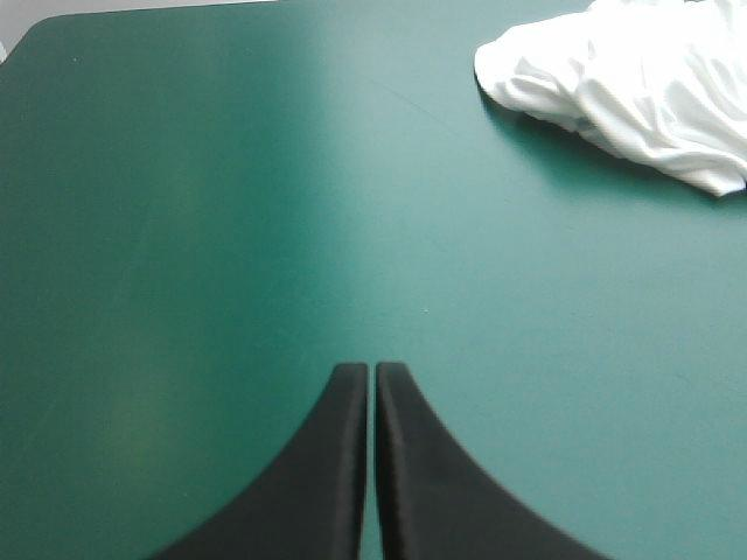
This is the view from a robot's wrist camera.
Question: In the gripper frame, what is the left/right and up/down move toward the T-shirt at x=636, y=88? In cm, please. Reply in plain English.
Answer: Move 19cm right and 3cm up.

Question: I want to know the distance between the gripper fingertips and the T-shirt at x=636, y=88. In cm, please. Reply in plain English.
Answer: Looks like 38cm.

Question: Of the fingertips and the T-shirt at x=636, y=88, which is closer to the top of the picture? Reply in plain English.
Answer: The T-shirt at x=636, y=88 is closer to the top edge than the fingertips.

